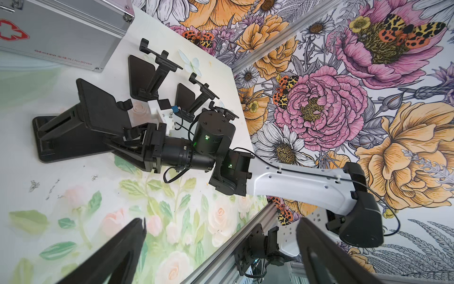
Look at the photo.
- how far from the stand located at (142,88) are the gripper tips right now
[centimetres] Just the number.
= 40.8
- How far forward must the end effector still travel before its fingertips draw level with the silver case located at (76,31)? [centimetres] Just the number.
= 22.8
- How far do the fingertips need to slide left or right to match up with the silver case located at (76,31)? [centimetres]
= left by 22.7
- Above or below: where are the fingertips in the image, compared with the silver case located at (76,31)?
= below
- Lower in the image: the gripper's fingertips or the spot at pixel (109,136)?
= the gripper's fingertips
